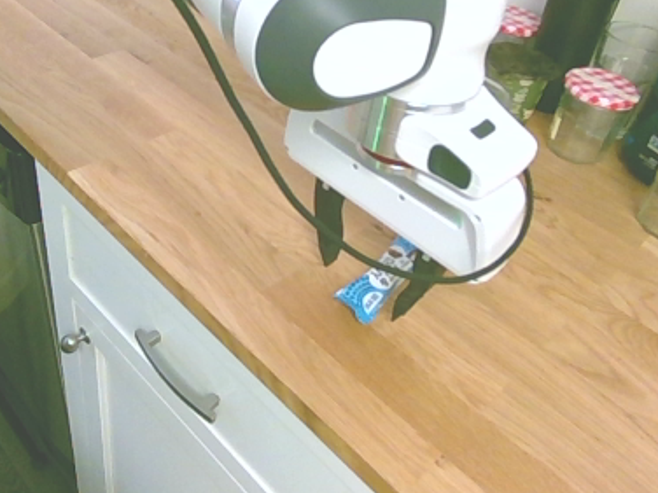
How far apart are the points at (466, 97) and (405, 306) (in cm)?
19.7
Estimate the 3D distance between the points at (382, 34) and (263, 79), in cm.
6.7
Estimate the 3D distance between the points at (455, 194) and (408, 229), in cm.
6.7
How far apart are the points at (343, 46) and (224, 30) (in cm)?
8.0
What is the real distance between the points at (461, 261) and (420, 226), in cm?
3.7
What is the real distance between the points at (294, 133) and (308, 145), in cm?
1.7
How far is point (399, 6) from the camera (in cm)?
34.7
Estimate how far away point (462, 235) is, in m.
0.463
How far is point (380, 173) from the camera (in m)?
0.501
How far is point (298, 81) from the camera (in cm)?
35.7
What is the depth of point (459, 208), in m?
0.459
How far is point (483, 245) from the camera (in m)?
0.447
